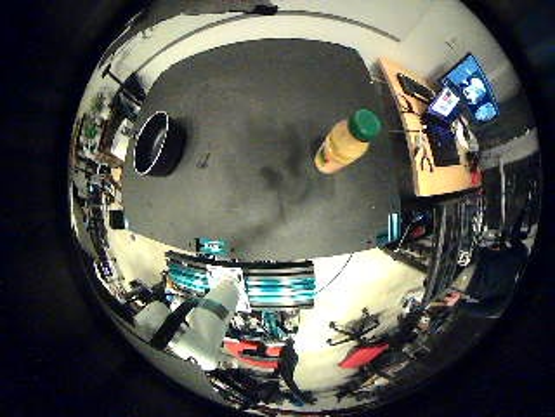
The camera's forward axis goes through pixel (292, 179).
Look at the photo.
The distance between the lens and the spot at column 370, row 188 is 13.6 in.
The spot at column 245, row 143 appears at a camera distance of 13.5 in.
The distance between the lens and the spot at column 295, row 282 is 14.5 in.
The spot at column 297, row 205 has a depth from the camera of 12.7 in.
